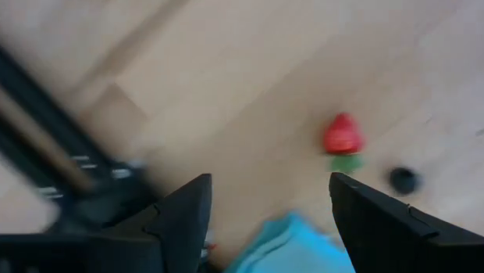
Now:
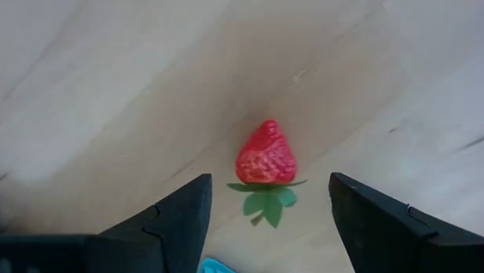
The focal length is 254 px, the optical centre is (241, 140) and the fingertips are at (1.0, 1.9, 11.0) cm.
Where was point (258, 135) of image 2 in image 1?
[337, 121]
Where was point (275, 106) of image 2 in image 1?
[345, 105]
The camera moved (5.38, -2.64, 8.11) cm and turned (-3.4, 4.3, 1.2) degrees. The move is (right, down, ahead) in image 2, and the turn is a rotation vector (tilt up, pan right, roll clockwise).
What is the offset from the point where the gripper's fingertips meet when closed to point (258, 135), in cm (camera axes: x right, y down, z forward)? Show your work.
Same point in image 1: (337, 121)
Lens distortion: small
With the camera's turn undone = (337, 121) rotated by (3.4, -4.3, -1.2) degrees = (316, 105)
Disparity in x = 316 - 258 = 58 px
Pixels from centre = 316 - 241 = 75 px
Depth = (focal length * move right - pixels from centre * move ahead) / disparity = (254 * 5.38 - 75 * 8.11) / 58 = (1366.52 - 608.25) / 58 = 758.27 / 58 = 13.1 cm
Right of the camera = (x - centre x) * depth / focal length = (258 - 241) * 13.1 / 254 = 0.9 cm
Down from the camera = (y - centre y) * depth / focal length = (135 - 140) * 13.1 / 254 = -0.3 cm
Offset = (right, down, depth) - fingertips = (0.9, -0.3, 13.1) - (1.0, 1.9, 11.0) = (-0.1, -2.2, 2.1) cm
Would the fingertips close on that exact spot? no
